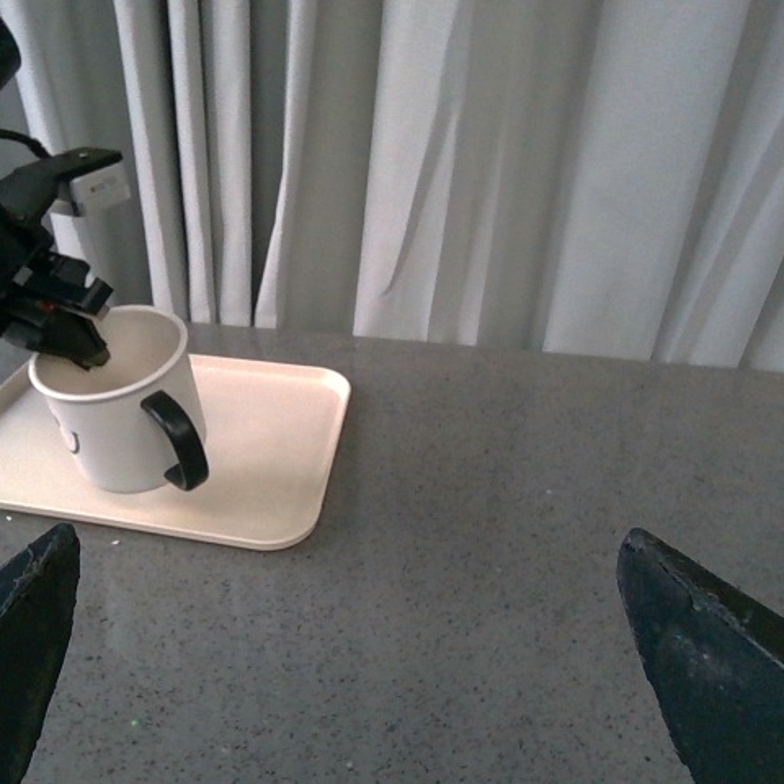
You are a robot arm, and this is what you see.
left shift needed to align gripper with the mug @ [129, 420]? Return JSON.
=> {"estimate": true}
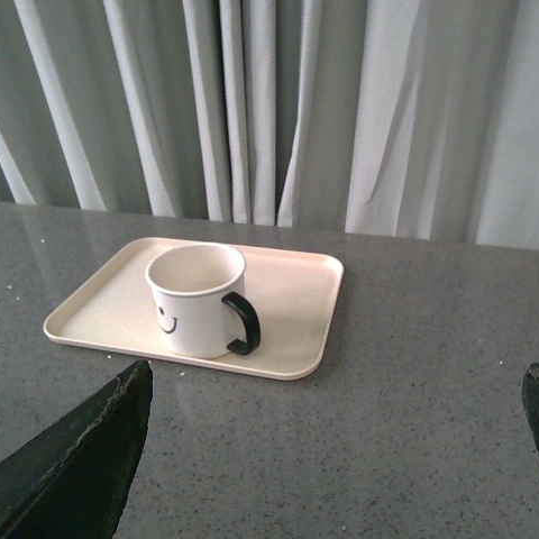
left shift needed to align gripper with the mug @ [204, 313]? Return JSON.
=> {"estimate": true}
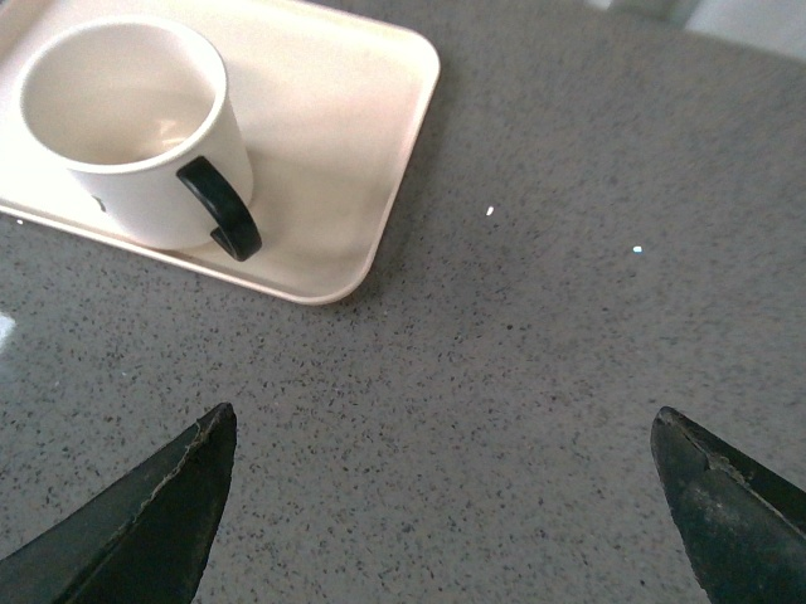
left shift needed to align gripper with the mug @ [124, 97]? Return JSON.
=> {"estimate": true}
